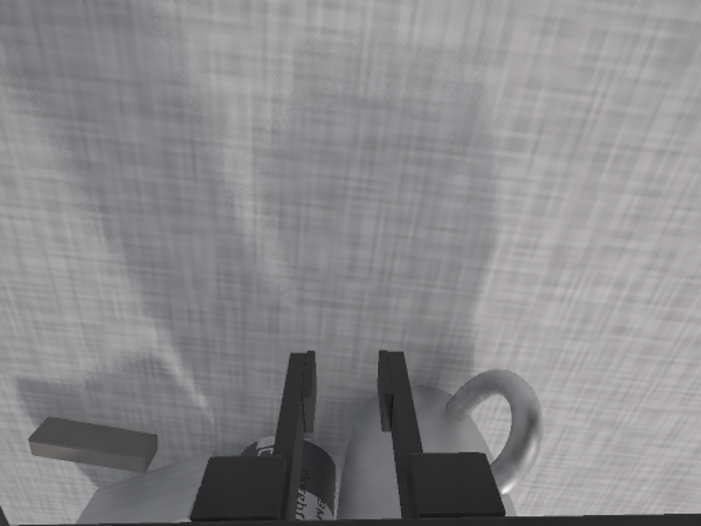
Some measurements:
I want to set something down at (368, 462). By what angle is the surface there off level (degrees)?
87

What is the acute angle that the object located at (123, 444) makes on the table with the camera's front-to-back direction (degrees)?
82

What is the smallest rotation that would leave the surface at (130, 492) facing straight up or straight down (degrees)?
90

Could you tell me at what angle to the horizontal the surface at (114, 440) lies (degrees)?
90

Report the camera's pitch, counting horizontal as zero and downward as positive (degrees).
64

